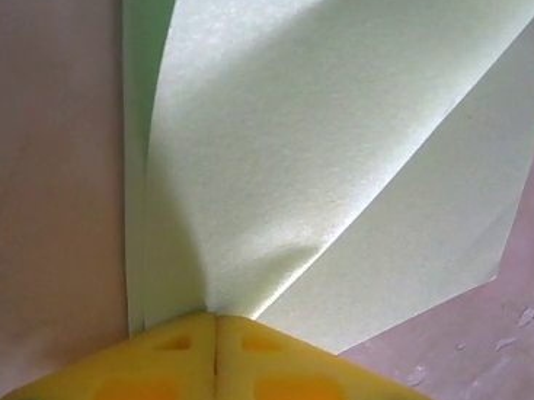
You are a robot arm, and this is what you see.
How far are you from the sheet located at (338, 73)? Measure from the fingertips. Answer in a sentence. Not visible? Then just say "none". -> I'd put it at 4.8 cm.
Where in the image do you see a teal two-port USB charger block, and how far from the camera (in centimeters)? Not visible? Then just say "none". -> none
